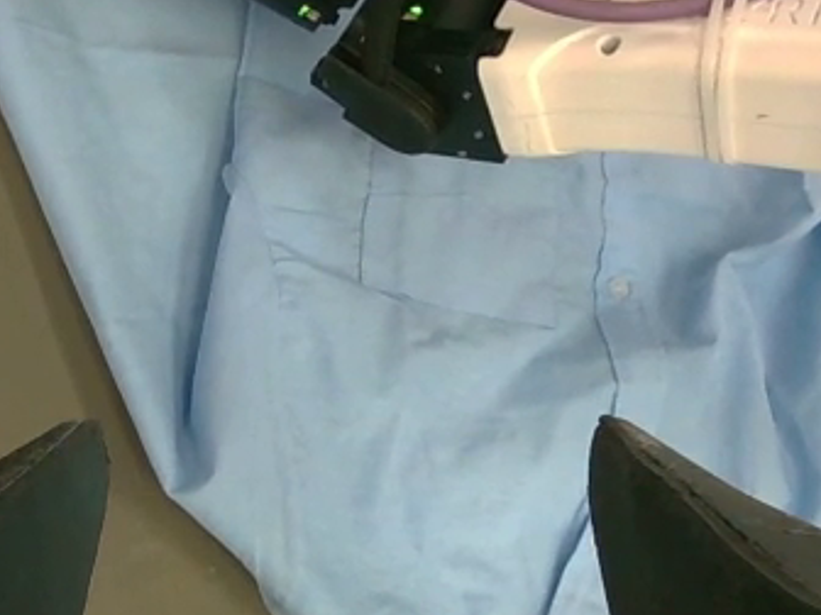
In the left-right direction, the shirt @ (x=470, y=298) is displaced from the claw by 6.3 centimeters right.
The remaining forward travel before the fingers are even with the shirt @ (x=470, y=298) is 22.9 centimeters.
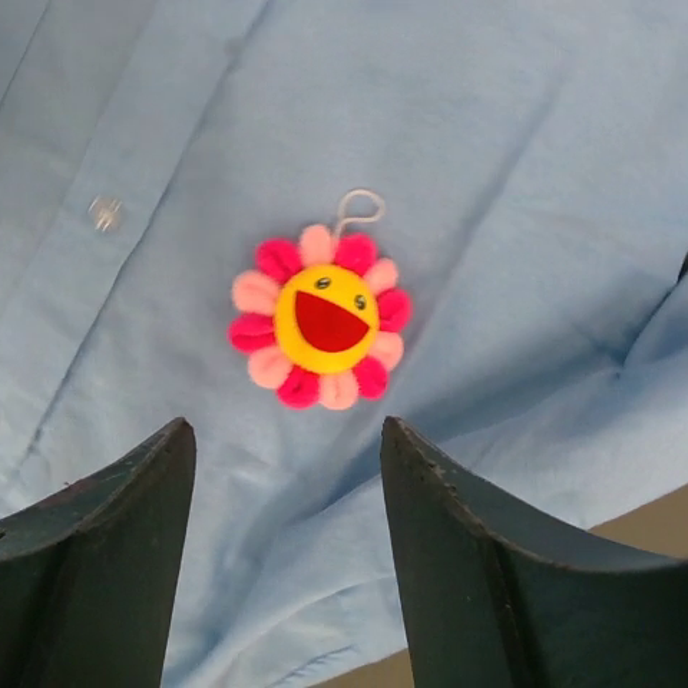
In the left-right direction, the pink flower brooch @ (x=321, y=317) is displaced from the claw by 1.1 centimeters right.
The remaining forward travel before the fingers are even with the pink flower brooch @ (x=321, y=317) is 6.0 centimeters.
